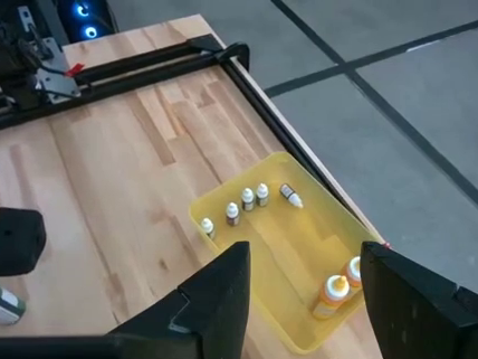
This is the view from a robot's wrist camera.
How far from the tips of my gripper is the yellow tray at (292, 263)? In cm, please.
44.7 cm.
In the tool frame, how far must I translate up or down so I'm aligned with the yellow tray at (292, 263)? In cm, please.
22.9 cm down.
